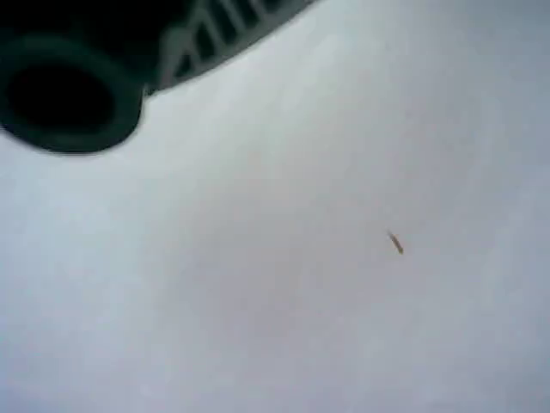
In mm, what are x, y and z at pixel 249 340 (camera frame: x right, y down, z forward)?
(-19, 74, 216)

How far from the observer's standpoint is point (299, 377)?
0.715 ft

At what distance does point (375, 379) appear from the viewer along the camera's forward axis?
0.23 m

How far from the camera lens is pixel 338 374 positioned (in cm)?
22.2

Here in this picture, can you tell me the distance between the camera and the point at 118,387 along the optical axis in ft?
0.67

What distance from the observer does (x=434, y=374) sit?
0.757 ft

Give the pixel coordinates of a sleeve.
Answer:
(70, 95)

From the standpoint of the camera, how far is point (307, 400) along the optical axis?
0.711 feet

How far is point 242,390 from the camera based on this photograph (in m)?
0.21

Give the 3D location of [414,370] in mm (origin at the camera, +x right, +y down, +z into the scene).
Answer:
(77, 96, 229)

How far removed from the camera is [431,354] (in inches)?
9.13
